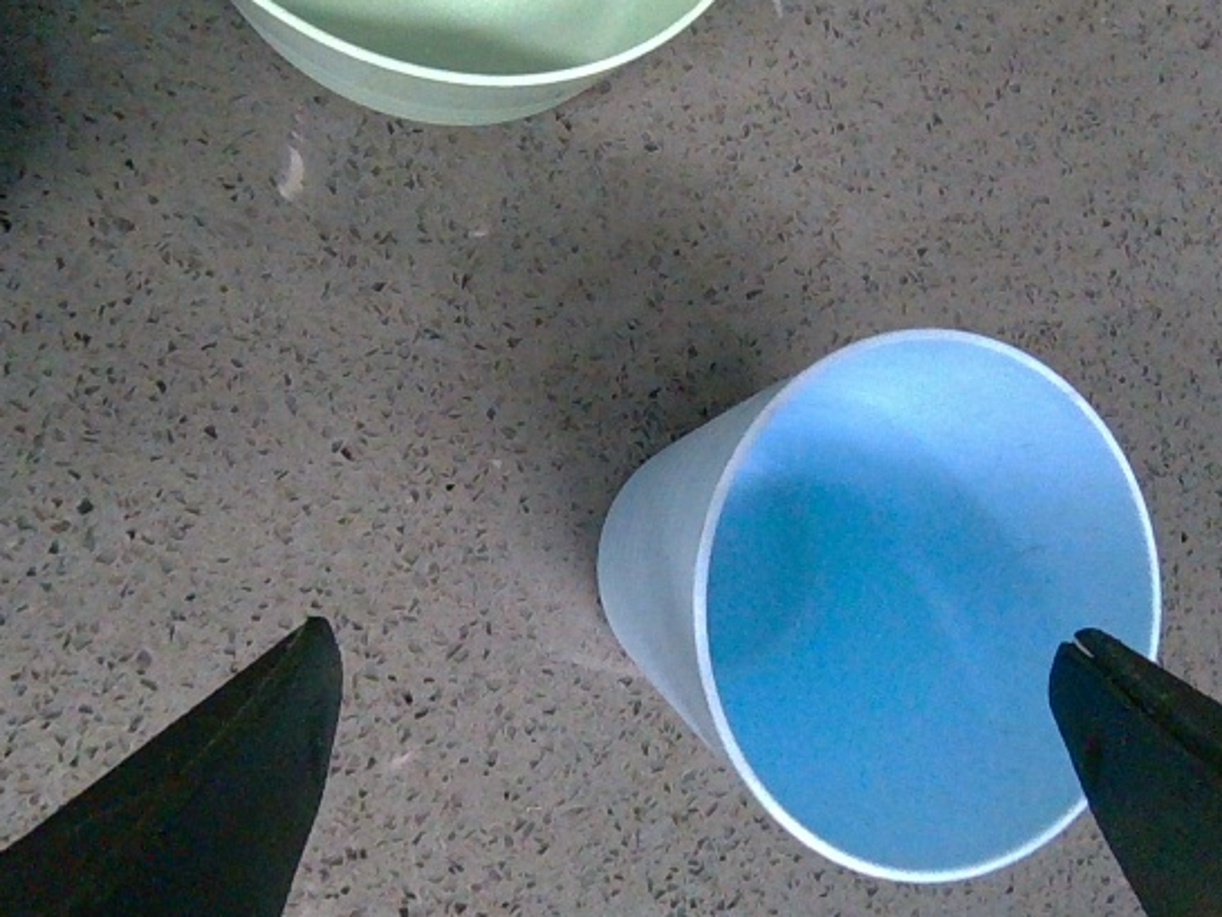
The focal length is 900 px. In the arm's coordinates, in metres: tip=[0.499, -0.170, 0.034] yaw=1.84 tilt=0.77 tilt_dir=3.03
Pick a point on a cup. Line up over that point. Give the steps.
Cup: pixel (882, 646)
Spot straight below the gripper: (490, 642)
Gap right in the picture ≈ 0.069 m
Gap up in the picture ≈ 0.001 m
Picture right, in the arm's axes = (cos(yaw), sin(yaw)) = (cos(1.84), sin(1.84)) = (-0.266, 0.964)
Picture up, in the arm's axes = (-sin(yaw), cos(yaw)) = (-0.964, -0.266)
Move = gap right × picture right + gap up × picture up = 0.069 × (-0.266, 0.964) + 0.001 × (-0.964, -0.266) = (-0.019, 0.066) m
Target = tip + move = (0.499, -0.170) + (-0.019, 0.066) = (0.480, -0.104) m
Distance to move = √((-0.019)² + 0.066²) = 0.069 m
Lined up already (within 0.02 m)? 0.069 ≥ 0.02, so no
